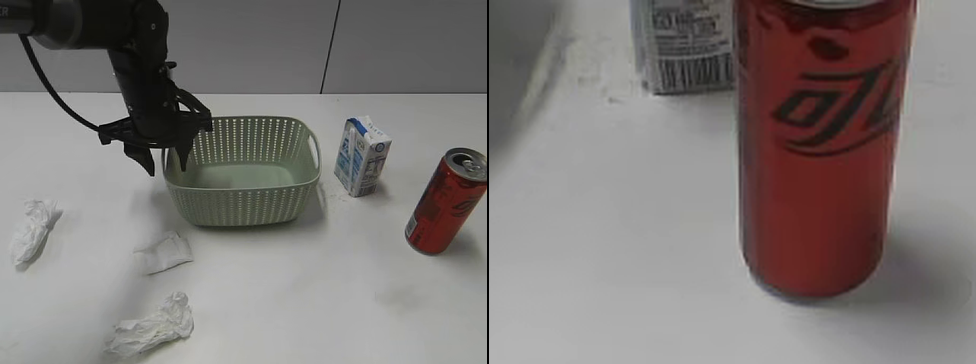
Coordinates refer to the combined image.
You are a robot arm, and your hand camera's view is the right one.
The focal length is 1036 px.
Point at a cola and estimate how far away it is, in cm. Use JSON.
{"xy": [824, 89], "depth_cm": 29.9}
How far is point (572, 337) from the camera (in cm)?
36.7
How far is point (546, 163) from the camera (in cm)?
42.4
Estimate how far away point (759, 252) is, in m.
0.375
